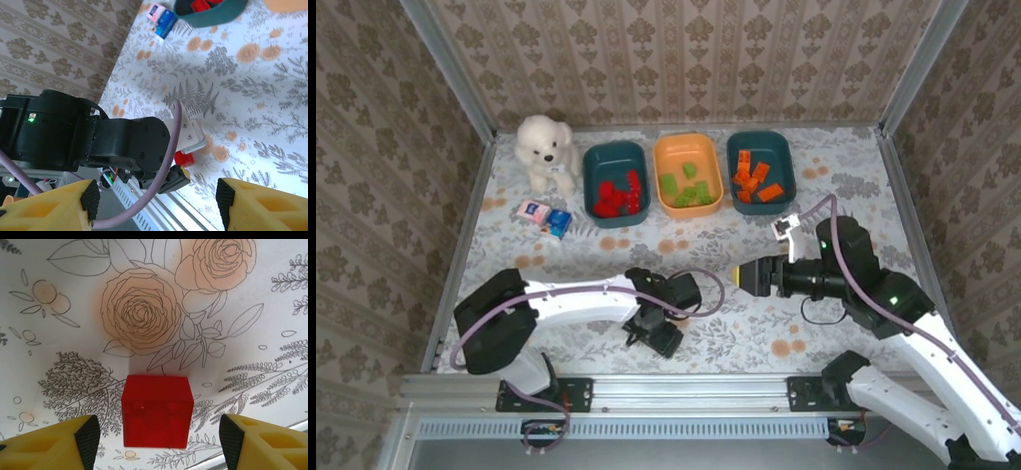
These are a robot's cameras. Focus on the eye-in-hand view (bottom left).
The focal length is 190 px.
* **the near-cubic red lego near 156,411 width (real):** 31 mm
